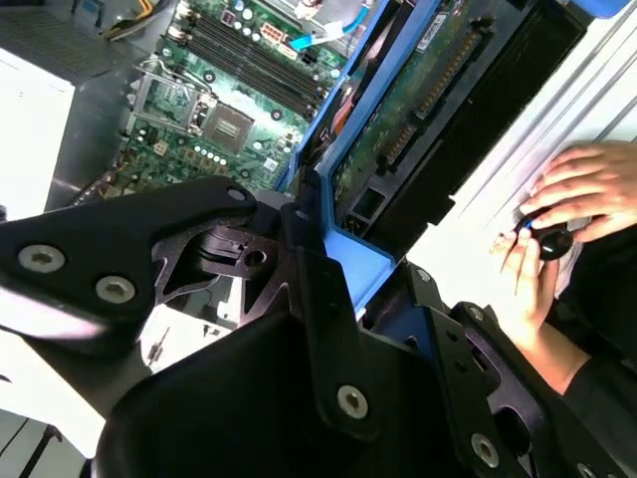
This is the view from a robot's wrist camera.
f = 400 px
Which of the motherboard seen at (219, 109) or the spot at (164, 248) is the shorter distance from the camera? The spot at (164, 248).
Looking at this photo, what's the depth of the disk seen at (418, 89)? 4.5 inches.
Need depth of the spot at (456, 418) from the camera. 2.9 inches.
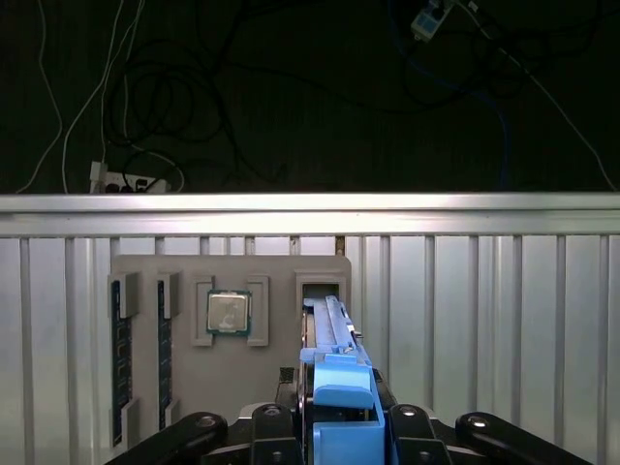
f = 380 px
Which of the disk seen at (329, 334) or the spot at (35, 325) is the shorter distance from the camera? The disk seen at (329, 334).
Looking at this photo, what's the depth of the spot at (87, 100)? 45.6 inches.
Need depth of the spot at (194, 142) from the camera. 45.6 inches.
